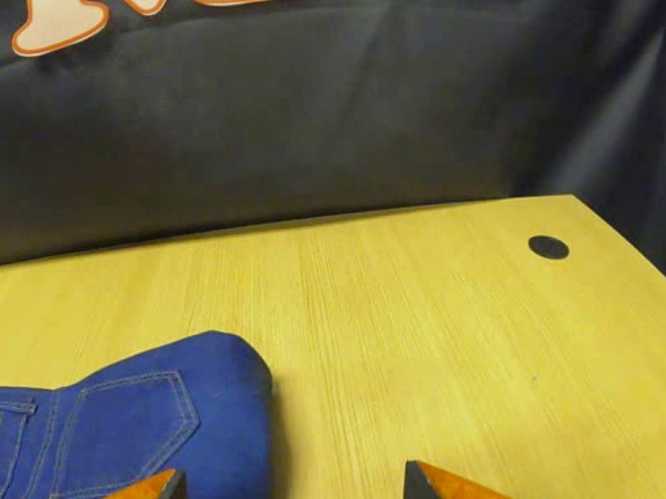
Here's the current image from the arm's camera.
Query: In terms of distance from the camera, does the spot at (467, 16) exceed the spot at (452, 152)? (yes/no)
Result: No
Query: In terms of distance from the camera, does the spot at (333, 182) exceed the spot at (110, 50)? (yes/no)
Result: Yes
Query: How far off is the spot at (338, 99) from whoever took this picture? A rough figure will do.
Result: 47 centimeters
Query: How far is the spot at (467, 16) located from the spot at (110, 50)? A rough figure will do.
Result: 40 centimeters
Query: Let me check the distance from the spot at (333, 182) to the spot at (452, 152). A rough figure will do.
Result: 16 centimeters
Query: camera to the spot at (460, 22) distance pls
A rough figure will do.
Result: 45 centimeters
